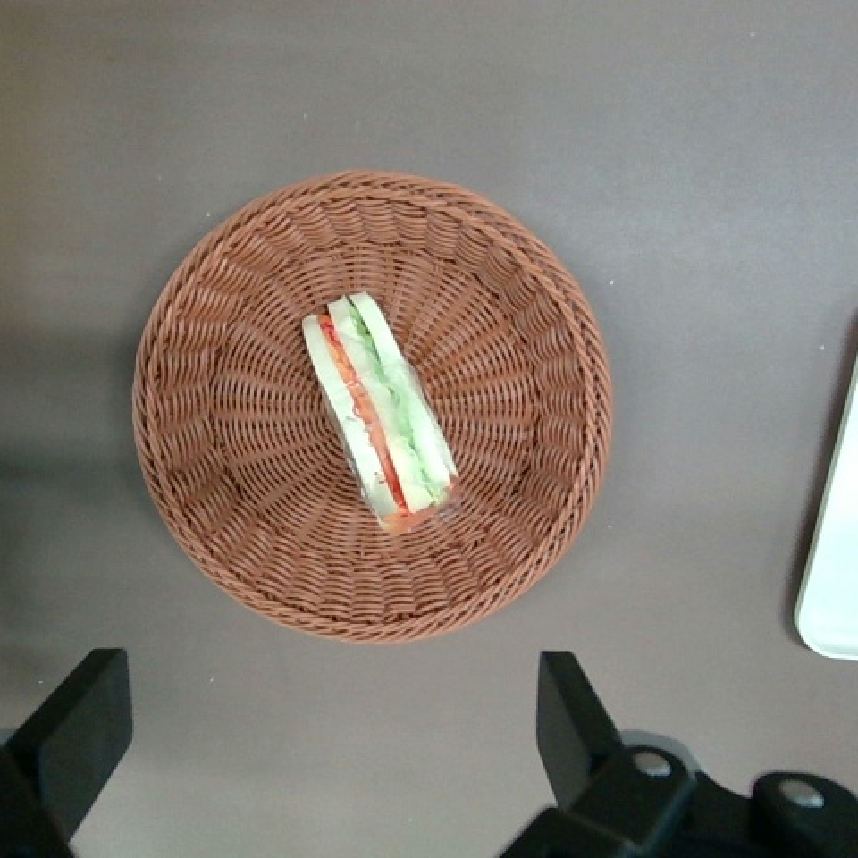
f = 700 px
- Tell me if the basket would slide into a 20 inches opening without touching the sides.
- Yes.
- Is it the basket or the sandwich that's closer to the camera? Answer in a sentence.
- The sandwich is the nearer one.
